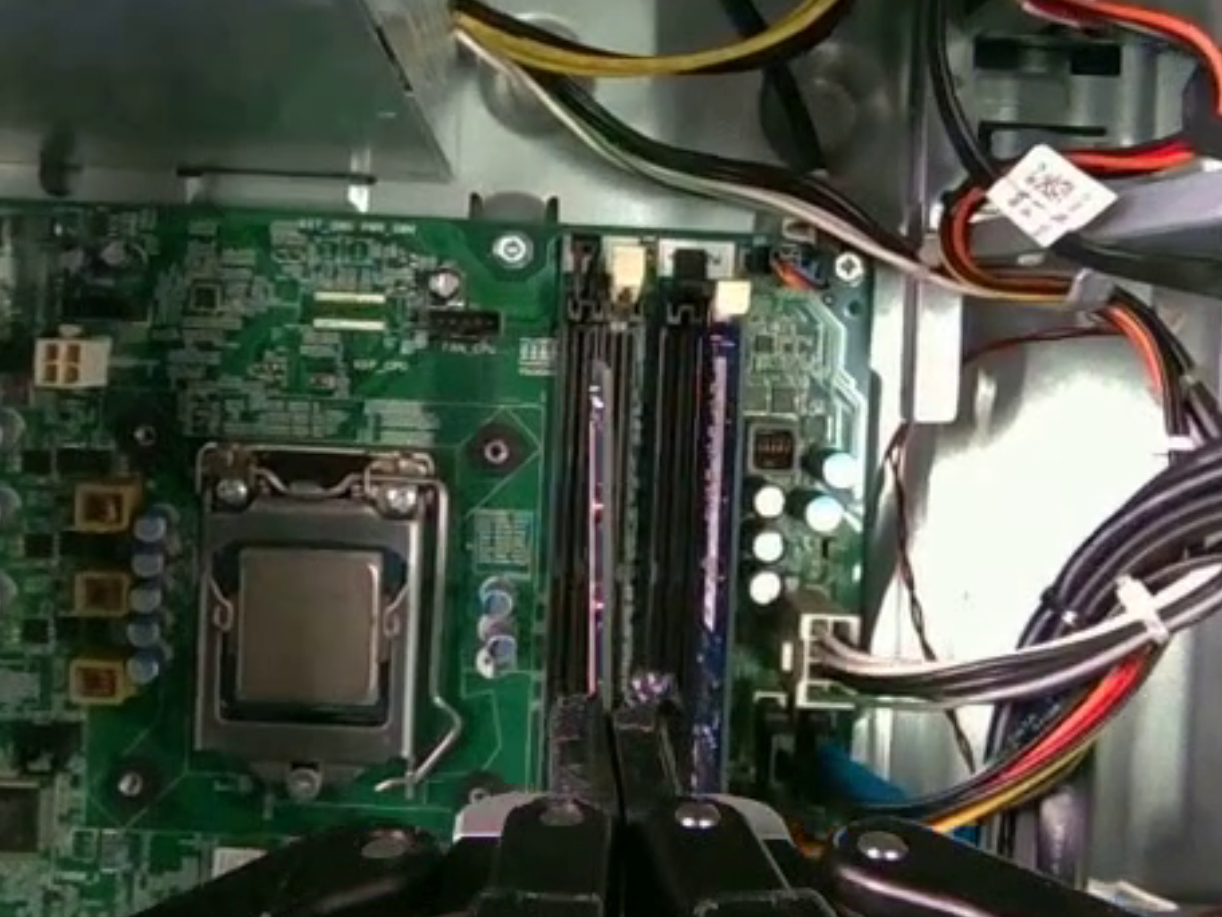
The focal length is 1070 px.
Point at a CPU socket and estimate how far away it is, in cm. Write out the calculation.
Location: (322, 540)
Endpoints: (328, 451), (328, 781)
Apparent span = 781 - 451 = 330 px
True span ≈ 7.0 cm
Distance = focal length × true span / apparent span = 1070 × 7.0 / 330 = 22.7 cm
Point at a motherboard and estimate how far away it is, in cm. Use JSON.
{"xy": [210, 537], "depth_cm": 22.1}
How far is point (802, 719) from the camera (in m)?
0.218
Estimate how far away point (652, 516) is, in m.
0.223
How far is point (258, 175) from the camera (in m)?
0.231
